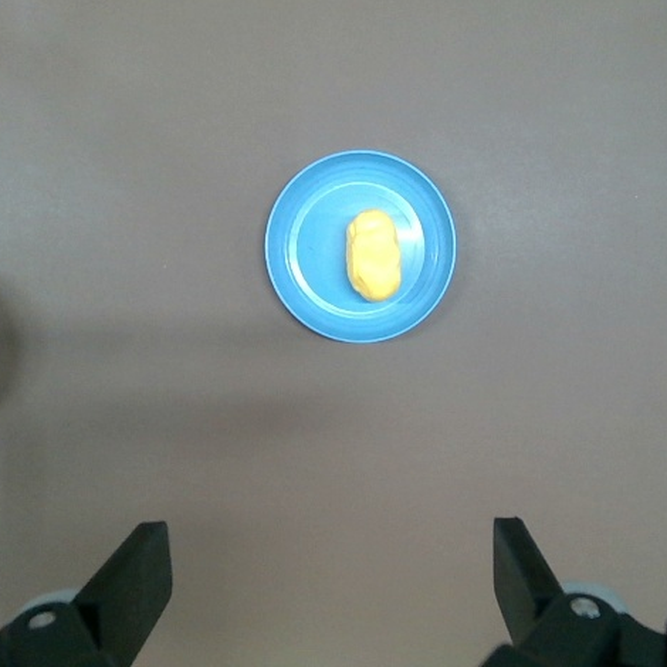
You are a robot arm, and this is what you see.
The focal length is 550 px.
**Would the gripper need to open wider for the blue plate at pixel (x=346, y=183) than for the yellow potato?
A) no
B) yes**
B) yes

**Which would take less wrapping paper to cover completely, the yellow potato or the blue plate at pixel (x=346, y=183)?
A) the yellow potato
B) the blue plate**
A) the yellow potato

